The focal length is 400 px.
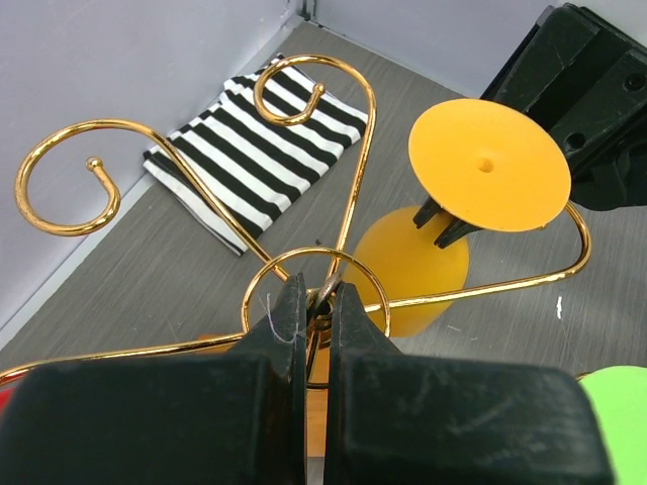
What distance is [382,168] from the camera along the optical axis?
578 millimetres

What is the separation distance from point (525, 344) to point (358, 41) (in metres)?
0.573

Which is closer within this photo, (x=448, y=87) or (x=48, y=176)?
(x=48, y=176)

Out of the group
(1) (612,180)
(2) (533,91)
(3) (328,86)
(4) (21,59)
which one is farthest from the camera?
(3) (328,86)

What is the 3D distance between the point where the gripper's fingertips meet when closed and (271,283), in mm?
346

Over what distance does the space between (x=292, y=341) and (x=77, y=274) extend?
0.477 m

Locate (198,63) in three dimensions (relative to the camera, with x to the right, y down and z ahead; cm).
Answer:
(-17.2, -24.9, 54.1)

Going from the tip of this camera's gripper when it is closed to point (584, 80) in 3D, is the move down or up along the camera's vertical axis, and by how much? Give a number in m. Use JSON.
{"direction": "up", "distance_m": 0.098}

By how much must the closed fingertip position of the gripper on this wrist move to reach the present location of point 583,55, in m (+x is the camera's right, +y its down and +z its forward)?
(0.127, -0.108, 0.039)

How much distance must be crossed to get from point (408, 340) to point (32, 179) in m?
0.442

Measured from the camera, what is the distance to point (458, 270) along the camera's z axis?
24.3 centimetres

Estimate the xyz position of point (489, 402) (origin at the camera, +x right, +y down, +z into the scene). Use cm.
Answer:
(1.4, 1.3, 3.2)

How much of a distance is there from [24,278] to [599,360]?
69.4 centimetres

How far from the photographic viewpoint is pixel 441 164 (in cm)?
17.2

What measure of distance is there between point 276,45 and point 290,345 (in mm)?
682

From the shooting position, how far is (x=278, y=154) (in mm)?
559

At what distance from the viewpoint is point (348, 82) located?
0.643m

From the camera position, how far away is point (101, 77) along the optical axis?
0.410m

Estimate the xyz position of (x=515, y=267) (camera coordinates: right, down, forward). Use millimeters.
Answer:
(258, 31, 532)

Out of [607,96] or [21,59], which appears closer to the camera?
[607,96]

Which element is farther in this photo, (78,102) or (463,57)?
(463,57)

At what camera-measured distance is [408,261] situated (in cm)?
23.7

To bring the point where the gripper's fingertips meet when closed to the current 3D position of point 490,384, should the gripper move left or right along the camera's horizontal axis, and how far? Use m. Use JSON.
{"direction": "right", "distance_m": 0.016}

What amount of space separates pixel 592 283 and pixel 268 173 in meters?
0.468

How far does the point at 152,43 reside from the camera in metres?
0.448

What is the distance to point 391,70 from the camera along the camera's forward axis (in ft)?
2.181

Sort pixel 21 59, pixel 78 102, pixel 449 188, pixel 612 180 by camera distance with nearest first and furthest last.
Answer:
1. pixel 449 188
2. pixel 612 180
3. pixel 21 59
4. pixel 78 102
